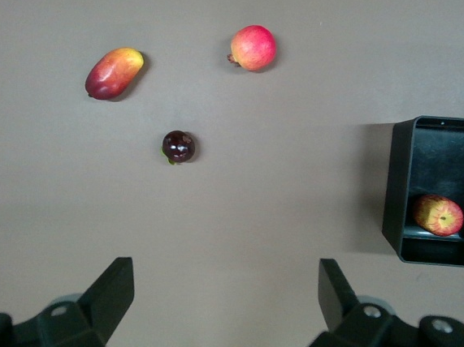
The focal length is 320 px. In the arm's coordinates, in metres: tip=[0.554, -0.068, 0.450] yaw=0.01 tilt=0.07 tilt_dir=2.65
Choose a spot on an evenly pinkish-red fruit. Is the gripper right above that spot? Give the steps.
Evenly pinkish-red fruit: pixel (253, 44)
Going straight down, the gripper lands at: (254, 174)
Offset right in the image ≈ 0.005 m
Offset up in the image ≈ 0.228 m
Image right, in the arm's axes = (cos(yaw), sin(yaw)) = (cos(0.01), sin(0.01)) = (1.000, 0.010)
Image up, in the arm's axes = (-sin(yaw), cos(yaw)) = (-0.010, 1.000)
Move = offset right * image right + offset up * image up = 0.005 * (1.000, 0.010) + 0.228 * (-0.010, 1.000) = (0.003, 0.228) m
Target = tip + move = (0.554, -0.068) + (0.003, 0.228) = (0.557, 0.160) m
Length of the move = sqrt(0.003^2 + 0.228^2) = 0.228 m
Lined up (within 0.02 m)? 0.228 >= 0.02, so no
